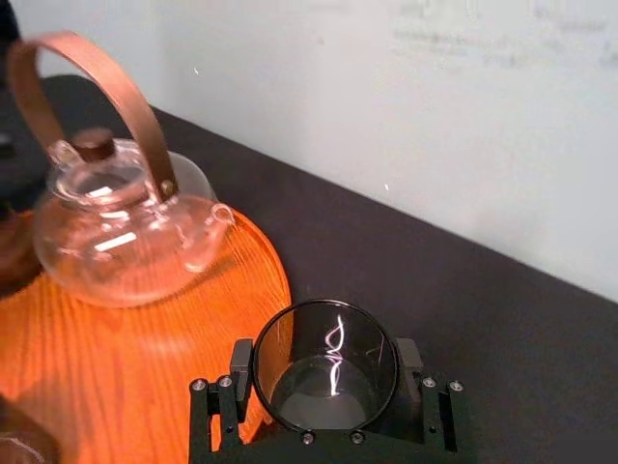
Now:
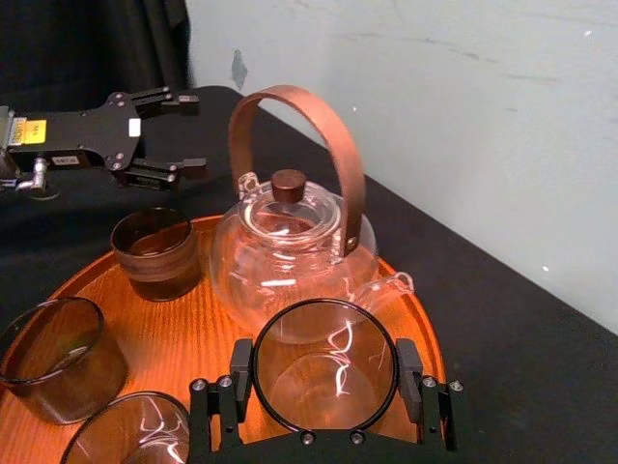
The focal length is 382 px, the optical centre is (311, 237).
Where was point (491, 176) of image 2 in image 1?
[321, 110]
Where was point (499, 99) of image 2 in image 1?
[306, 32]
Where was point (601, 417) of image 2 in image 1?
[431, 297]
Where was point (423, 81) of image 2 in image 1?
[242, 28]
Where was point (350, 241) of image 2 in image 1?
[164, 185]
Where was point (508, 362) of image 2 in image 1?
[355, 273]
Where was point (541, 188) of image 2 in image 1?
[360, 111]
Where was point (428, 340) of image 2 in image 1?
[278, 270]
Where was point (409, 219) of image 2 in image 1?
[264, 169]
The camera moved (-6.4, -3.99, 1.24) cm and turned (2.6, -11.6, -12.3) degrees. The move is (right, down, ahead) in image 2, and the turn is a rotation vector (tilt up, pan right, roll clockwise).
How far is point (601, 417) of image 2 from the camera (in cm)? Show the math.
Match in image 1: (431, 297)
Lens distortion: small
Without the rotation = (431, 297) rotated by (-2.6, 11.6, 12.3) degrees = (504, 356)
Shift in x = 504 - 601 = -97 px
Pixels from centre = 504 - 311 = 193 px
Depth = (focal length × move right - pixels from centre × move ahead) / shift = (382 × (-6.4) - 193 × 1.24) / (-97) = (-2444.8 - 239.32) / (-97) = -2684.12 / (-97) = 27.7 cm
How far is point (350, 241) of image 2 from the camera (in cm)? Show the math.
Match in image 1: (164, 185)
Lens distortion: small
Without the rotation = (164, 185) rotated by (-2.6, 11.6, 12.3) degrees = (259, 184)
Shift in x = 259 - 350 = -91 px
Pixels from centre = 259 - 311 = -52 px
Depth = (focal length × move right - pixels from centre × move ahead) / shift = (382 × (-6.4) - (-52) × 1.24) / (-91) = (-2444.8 - (-64.48)) / (-91) = -2380.32 / (-91) = 26.2 cm
